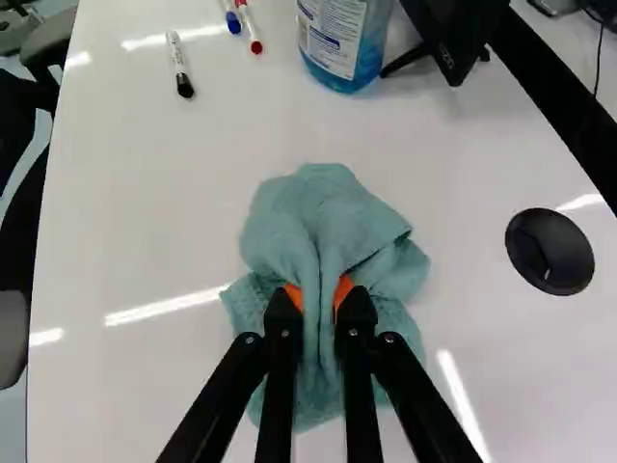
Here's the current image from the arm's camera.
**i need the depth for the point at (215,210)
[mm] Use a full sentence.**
Relative to the camera, the point at (215,210) sits at a depth of 241 mm.

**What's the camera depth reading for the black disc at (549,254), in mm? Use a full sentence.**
Looking through the camera, the black disc at (549,254) is about 222 mm away.

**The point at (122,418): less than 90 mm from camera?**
No

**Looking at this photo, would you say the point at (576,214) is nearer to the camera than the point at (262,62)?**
Yes

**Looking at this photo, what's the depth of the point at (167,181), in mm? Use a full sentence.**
In camera coordinates, the point at (167,181) has a depth of 252 mm.

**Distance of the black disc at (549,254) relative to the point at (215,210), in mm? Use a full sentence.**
The distance from the point at (215,210) to the black disc at (549,254) is 339 mm.

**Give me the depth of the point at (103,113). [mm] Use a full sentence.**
From the lens, the point at (103,113) is about 286 mm away.

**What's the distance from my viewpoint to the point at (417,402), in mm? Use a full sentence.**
The distance between the lens and the point at (417,402) is 92 mm.

